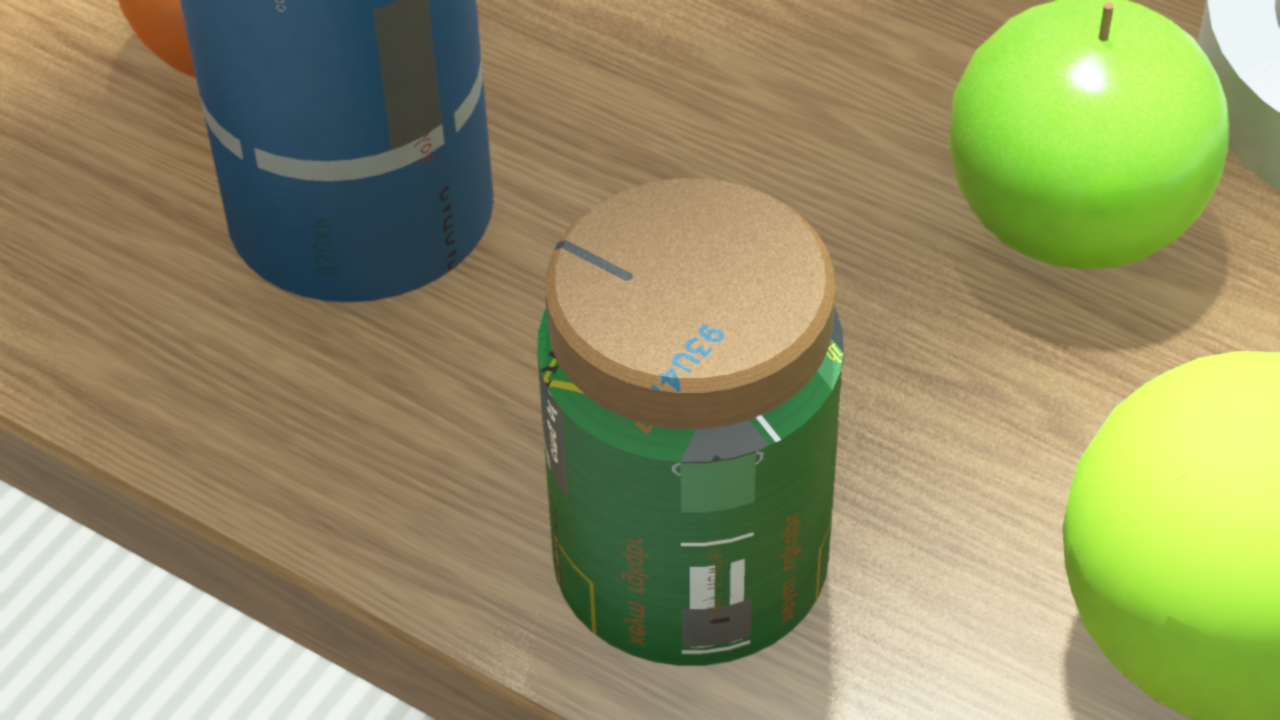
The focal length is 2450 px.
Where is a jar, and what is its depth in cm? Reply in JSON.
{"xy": [690, 419], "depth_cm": 47.0}
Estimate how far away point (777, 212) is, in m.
0.49
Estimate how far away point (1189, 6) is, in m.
0.68
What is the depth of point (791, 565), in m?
0.52
